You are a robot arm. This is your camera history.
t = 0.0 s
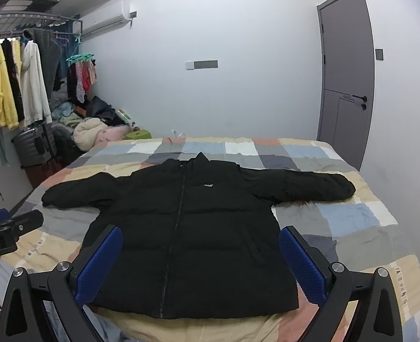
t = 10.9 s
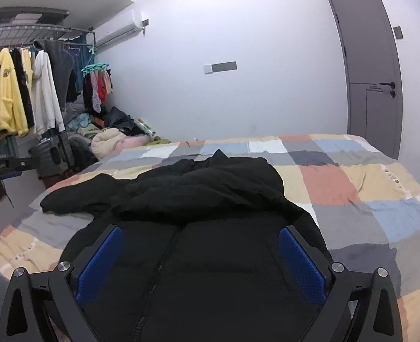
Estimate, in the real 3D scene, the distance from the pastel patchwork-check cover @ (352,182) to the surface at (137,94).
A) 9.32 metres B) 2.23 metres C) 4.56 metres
B
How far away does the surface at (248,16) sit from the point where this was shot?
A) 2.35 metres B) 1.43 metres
B
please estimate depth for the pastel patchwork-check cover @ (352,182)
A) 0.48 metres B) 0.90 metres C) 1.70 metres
A
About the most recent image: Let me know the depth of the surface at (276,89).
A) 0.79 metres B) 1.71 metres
B
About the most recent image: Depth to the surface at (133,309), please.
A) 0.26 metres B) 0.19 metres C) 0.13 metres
B
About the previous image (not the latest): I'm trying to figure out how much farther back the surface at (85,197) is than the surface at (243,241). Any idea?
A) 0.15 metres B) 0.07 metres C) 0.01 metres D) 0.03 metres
A
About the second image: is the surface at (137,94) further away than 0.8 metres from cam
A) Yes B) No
A
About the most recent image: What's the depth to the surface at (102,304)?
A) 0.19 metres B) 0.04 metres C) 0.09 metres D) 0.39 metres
A
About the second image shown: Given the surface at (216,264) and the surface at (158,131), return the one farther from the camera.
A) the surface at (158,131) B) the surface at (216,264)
A
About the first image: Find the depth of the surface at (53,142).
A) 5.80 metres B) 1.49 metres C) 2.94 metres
B
